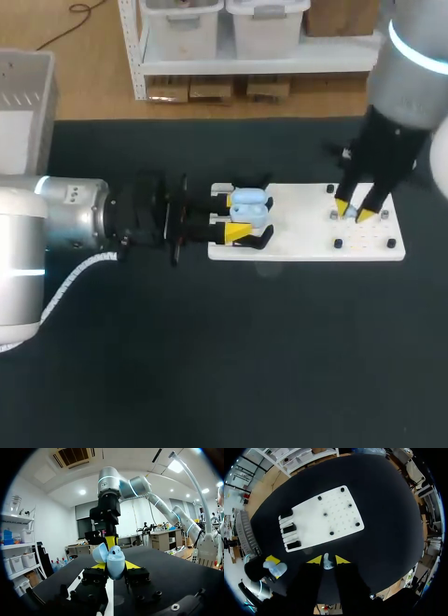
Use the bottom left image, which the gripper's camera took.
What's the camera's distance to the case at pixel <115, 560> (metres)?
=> 0.091 m
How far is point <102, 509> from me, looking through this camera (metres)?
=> 0.227 m
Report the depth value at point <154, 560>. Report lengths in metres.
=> 0.323 m
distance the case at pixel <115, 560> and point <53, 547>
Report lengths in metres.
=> 2.401 m
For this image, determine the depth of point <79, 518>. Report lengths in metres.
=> 2.883 m
